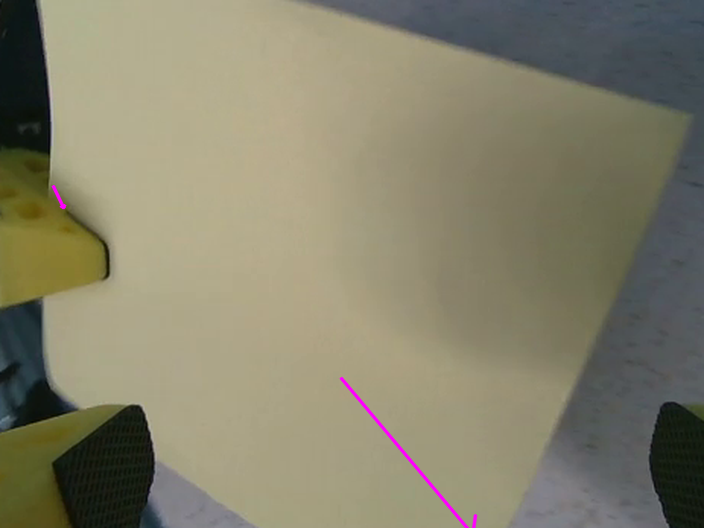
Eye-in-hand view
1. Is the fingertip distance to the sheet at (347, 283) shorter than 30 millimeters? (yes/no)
No.
